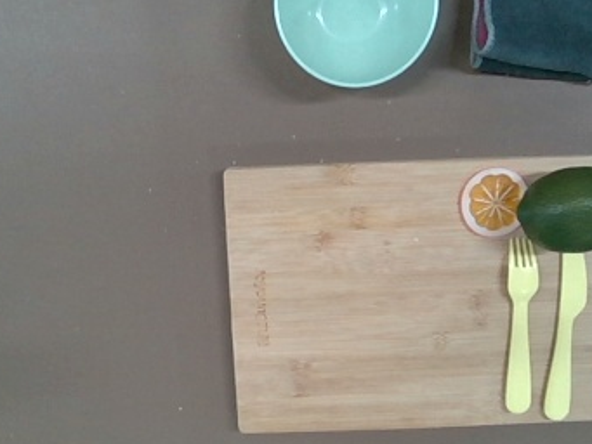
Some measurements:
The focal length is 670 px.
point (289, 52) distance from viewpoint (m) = 0.549
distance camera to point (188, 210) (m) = 0.573
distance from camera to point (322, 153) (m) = 0.564
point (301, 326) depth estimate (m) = 0.579
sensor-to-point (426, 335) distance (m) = 0.581
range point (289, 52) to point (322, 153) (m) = 0.086
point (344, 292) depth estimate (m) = 0.573
